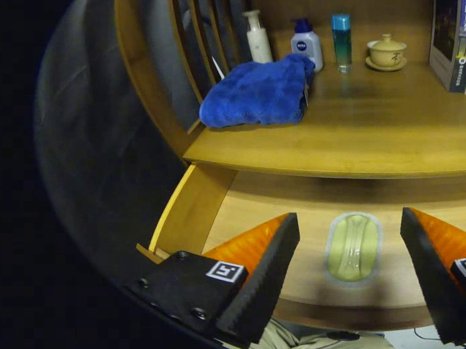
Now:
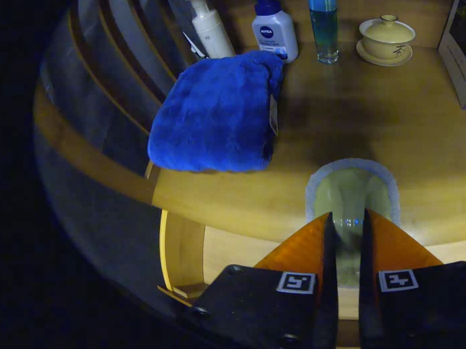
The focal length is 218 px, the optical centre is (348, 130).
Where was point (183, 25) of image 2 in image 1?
[239, 36]
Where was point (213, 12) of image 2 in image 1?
[262, 29]
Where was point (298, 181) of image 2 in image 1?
[324, 129]
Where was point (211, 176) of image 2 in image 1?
[249, 132]
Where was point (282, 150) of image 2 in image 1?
[311, 114]
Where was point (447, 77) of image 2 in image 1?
[436, 76]
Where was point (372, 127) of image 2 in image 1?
[379, 101]
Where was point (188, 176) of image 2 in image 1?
[226, 134]
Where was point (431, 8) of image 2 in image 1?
[418, 30]
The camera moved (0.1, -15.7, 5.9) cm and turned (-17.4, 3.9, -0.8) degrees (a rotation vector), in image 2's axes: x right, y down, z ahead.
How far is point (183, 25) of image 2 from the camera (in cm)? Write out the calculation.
In image 1: (239, 36)
Lens distortion: too large to triangulate
Depth ~ 23.0 cm
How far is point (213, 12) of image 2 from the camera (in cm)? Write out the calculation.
In image 1: (262, 29)
Lens distortion: too large to triangulate
Depth ~ 23.9 cm
